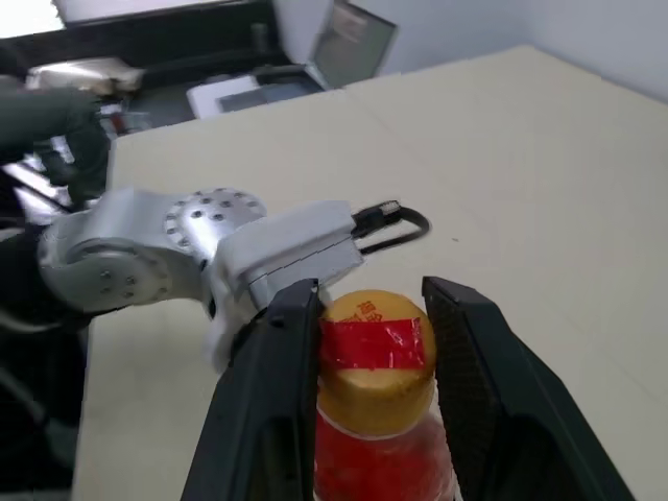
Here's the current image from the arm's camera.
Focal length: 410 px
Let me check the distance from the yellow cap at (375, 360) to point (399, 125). 555 mm or so.
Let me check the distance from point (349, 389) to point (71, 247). 187 mm or so.
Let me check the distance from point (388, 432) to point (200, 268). 141 mm or so.
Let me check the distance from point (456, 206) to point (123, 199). 335 mm or so.
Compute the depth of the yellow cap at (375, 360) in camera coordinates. Roughly 88 mm.
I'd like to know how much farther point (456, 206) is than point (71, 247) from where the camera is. Approximately 236 mm.
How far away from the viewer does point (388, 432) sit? I'd estimate 91 mm.
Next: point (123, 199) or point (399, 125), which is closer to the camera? Point (123, 199), by the look of it.
